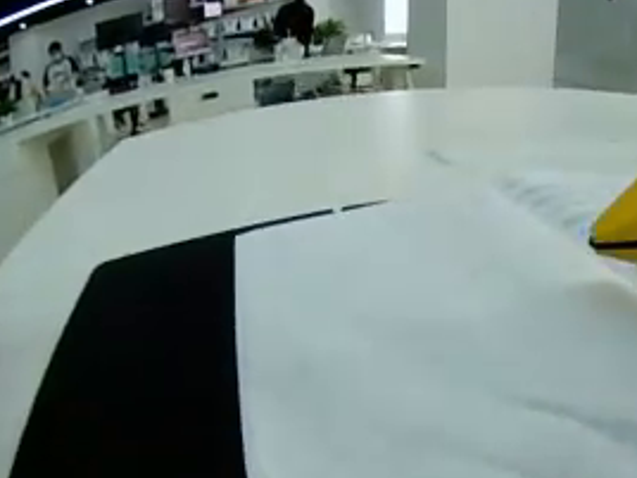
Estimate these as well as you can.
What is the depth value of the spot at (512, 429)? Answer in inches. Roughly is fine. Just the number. 6
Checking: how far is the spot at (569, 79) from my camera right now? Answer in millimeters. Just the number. 3283
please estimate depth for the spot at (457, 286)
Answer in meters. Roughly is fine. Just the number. 0.23
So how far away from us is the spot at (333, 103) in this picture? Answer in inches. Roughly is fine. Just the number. 36
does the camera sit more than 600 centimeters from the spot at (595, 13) No.
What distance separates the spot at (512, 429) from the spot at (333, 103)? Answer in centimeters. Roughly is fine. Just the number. 82
